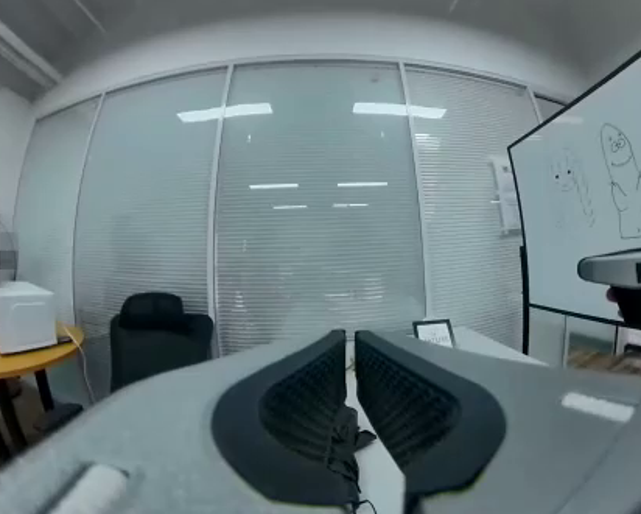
How far is the spot at (241, 254) located from the spot at (131, 167) (mm)?
Answer:
The distance from the spot at (241, 254) to the spot at (131, 167) is 927mm.
Work out how far the spot at (381, 193) is from the spot at (245, 178). I need it in mm.
Answer:
The straight-line distance between the spot at (381, 193) and the spot at (245, 178) is 732mm.
Estimate how far from the lens the spot at (131, 167) is. I need it in mm.
Answer:
The distance between the lens and the spot at (131, 167) is 1193mm.
In this picture, how far from the camera is the spot at (241, 254) (mm)?
Answer:
Along the camera's viewing axis, the spot at (241, 254) is 1179mm out.
